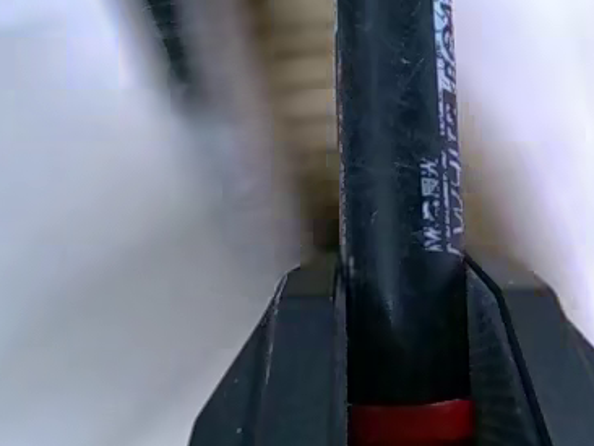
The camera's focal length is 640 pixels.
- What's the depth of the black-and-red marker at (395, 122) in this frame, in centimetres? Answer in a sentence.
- The estimated depth of the black-and-red marker at (395, 122) from the camera is 8.8 cm.
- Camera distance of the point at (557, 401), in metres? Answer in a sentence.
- Measured from the camera, the point at (557, 401) is 0.060 m away.
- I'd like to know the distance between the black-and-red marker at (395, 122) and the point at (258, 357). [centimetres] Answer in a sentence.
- The distance from the black-and-red marker at (395, 122) to the point at (258, 357) is 3.8 cm.
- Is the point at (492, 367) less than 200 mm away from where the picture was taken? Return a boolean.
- True
